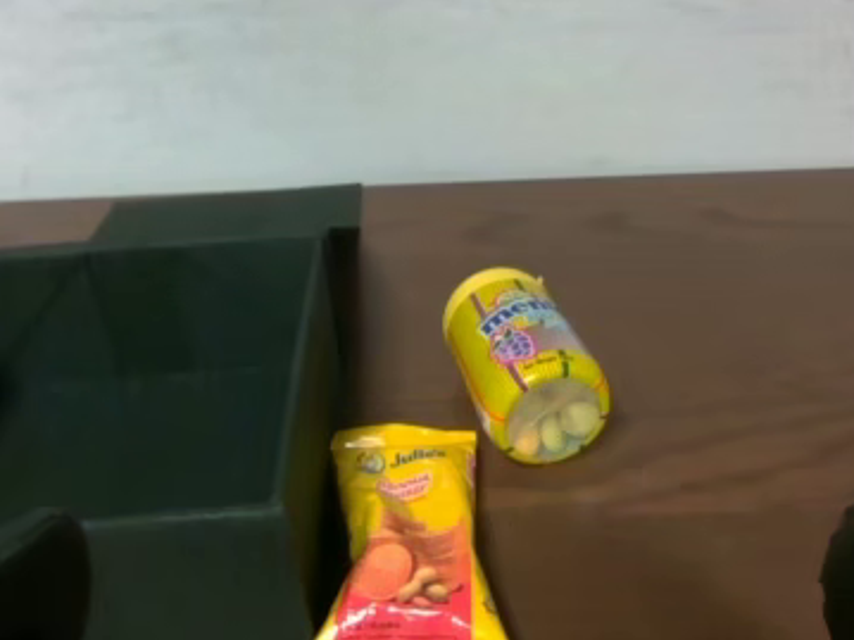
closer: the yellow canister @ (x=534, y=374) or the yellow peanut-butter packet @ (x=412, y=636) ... the yellow peanut-butter packet
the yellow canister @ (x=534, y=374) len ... 9.5 cm
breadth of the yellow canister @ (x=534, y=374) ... 5.1 cm
